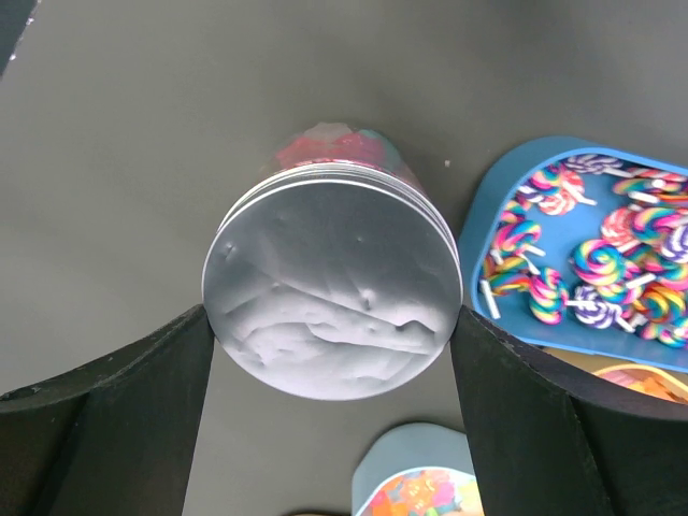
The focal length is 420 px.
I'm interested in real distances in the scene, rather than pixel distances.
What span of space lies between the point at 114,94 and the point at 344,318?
0.17m

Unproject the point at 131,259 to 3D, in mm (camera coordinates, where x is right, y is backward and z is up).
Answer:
(-123, -244, 1)

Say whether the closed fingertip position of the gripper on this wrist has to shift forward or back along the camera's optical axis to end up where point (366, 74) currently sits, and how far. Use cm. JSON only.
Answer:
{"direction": "forward", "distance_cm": 5.4}

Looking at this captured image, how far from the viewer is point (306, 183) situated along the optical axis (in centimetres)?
11.6

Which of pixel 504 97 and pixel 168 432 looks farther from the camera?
pixel 504 97

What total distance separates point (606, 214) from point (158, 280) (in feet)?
0.85

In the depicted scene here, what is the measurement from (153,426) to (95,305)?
19.4 cm

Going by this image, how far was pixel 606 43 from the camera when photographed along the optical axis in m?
0.20

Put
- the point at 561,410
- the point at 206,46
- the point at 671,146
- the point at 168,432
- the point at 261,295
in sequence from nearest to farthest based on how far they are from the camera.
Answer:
the point at 561,410
the point at 168,432
the point at 261,295
the point at 206,46
the point at 671,146

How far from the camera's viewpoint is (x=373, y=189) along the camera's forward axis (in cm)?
11.6

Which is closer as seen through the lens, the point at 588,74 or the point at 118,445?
the point at 118,445

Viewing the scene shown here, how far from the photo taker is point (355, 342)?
5.26 inches

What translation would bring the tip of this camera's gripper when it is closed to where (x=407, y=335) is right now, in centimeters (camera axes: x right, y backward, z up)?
(2.4, 1.6, -0.3)

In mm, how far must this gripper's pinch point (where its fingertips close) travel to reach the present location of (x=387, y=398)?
164

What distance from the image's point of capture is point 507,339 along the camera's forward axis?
110mm

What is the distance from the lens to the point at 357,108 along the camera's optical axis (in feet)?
0.69

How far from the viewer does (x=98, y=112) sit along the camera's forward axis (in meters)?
0.21

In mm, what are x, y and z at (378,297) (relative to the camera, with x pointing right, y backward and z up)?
(11, -127, -11)

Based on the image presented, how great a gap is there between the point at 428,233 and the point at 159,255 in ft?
0.58

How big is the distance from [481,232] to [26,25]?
23.3 cm

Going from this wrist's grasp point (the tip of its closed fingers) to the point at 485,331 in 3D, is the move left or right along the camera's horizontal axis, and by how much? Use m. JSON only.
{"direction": "right", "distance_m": 0.043}

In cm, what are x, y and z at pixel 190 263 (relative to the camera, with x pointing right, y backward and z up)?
(-8.9, -24.5, -0.1)

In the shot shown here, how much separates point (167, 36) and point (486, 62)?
5.96 inches

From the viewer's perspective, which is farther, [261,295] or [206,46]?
[206,46]

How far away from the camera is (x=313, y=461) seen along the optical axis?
31.8 cm

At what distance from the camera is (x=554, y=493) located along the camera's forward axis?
0.254ft

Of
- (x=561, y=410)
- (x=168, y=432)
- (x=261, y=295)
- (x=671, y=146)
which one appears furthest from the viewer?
(x=671, y=146)
